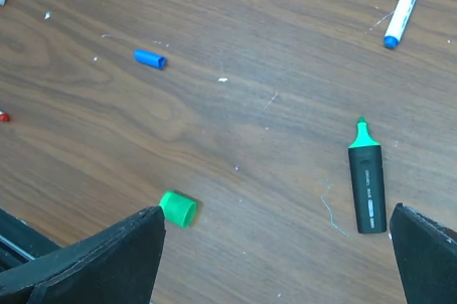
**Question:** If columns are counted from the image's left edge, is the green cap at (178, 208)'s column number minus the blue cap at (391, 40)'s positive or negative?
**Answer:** negative

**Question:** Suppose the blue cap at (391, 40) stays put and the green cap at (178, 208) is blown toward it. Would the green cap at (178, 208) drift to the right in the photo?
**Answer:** yes

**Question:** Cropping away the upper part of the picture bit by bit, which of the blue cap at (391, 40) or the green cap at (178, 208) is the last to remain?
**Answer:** the green cap

